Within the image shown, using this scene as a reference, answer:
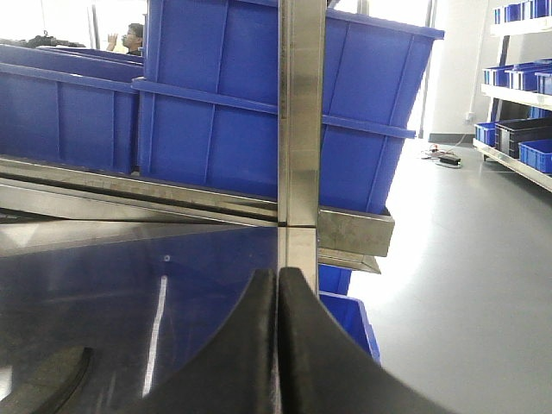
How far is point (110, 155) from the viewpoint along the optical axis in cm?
80.5

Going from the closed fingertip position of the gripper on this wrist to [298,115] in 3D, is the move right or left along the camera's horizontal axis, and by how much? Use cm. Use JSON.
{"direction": "right", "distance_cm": 3.5}

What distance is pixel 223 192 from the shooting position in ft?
2.375

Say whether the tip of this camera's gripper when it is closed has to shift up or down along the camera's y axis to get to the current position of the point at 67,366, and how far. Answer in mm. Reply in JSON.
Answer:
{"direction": "down", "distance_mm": 113}

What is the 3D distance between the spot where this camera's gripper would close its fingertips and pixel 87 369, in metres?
0.318

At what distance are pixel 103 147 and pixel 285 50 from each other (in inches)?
16.04

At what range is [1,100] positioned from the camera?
0.780 meters

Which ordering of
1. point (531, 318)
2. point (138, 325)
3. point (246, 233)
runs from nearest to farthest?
point (138, 325) → point (246, 233) → point (531, 318)

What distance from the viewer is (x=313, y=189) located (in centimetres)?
66.5

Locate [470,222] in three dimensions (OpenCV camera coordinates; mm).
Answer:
(1471, 230, 3221)

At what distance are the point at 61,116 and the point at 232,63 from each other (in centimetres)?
33.8

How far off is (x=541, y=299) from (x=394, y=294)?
757 millimetres

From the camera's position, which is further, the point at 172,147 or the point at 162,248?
the point at 172,147

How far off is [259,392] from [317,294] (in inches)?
18.44

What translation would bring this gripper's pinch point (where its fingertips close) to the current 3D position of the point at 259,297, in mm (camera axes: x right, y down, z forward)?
(-4, -6, -23)

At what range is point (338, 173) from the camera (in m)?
0.760

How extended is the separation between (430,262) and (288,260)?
7.517ft

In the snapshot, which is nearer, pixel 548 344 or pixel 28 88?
pixel 28 88

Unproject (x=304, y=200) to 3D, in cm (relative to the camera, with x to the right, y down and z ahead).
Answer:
(4.7, 1.3, 67.3)

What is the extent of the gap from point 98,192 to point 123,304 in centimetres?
32.1

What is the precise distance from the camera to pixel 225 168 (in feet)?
2.487

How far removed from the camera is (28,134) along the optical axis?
31.53 inches

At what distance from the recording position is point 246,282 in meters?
0.512

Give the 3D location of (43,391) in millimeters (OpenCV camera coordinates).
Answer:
(-176, 151, 325)

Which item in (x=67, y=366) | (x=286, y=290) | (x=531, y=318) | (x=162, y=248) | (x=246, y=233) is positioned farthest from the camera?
(x=531, y=318)

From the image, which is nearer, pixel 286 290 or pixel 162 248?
pixel 286 290

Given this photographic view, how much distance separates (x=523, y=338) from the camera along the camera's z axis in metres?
1.919
